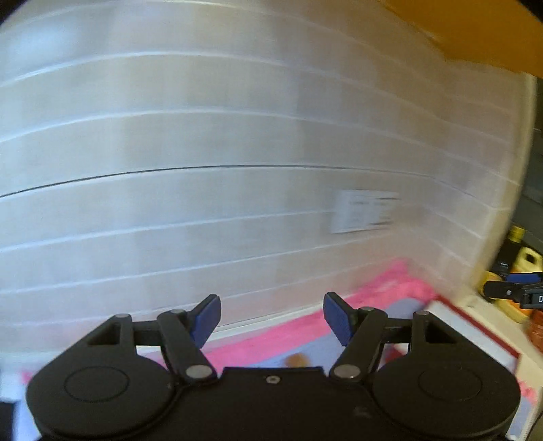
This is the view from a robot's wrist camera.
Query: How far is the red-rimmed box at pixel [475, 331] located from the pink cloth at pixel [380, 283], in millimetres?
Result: about 301 millimetres
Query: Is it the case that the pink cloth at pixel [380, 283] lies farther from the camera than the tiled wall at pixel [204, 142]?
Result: yes
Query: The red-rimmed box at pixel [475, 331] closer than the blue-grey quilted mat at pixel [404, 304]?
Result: yes
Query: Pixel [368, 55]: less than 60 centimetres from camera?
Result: yes
